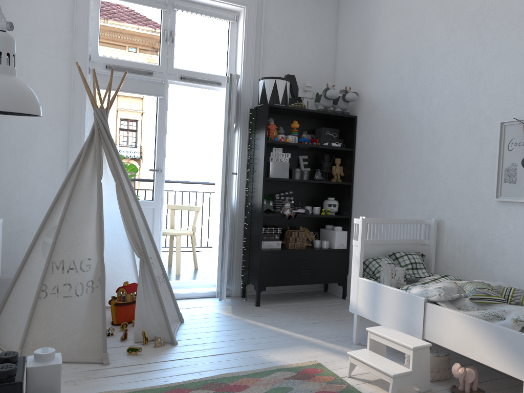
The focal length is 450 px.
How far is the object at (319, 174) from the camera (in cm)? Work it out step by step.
Opposite edges: (301, 173), (343, 173)
True span: about 37.7 cm
Apparent span = 343 - 301 = 42 px
Depth = focal length * true span / apparent span = 450 * 37.7 / 42 = 403.9 cm
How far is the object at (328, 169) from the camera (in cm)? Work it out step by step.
Opposite edges: (329, 154), (323, 180)
True span: about 24.7 cm
Apparent span = sqrt((329 - 323)^2 + (180 - 154)^2) = 27 px
Depth = focal length * true span / apparent span = 450 * 24.7 / 27 = 411.7 cm
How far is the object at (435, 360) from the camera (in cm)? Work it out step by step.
Opposite edges: (404, 363), (449, 363)
True span: about 25.2 cm
Apparent span = 449 - 404 = 45 px
Depth = focal length * true span / apparent span = 450 * 25.2 / 45 = 252.0 cm
